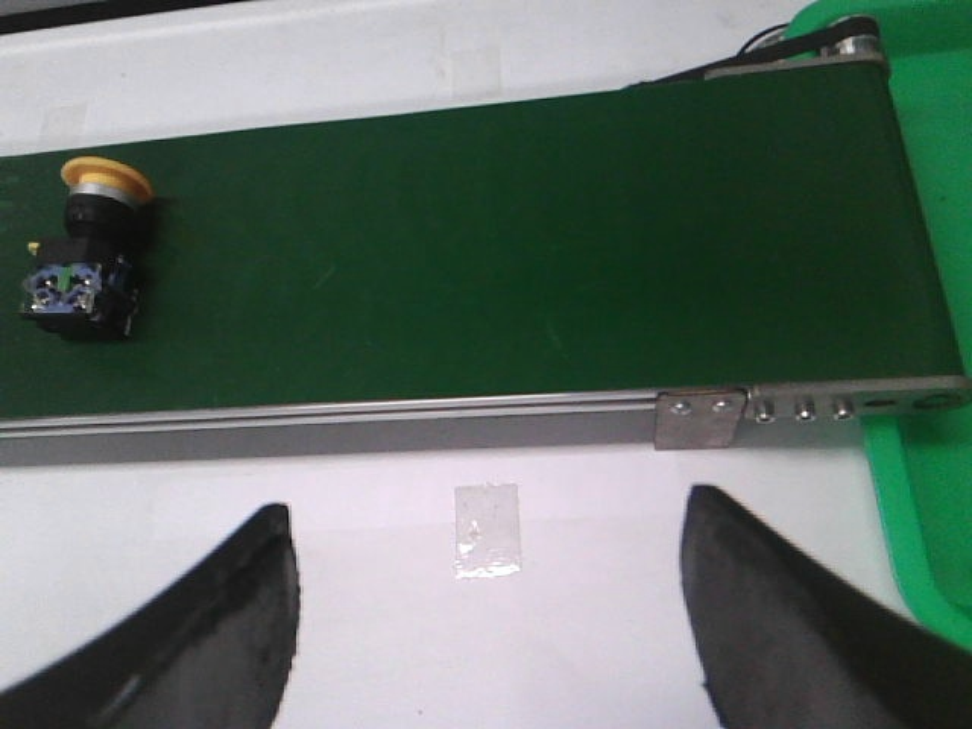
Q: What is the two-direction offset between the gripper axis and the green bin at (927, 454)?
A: Right: 7.4 inches, down: 3.5 inches.
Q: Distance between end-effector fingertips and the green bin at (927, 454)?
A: 11.2 inches.
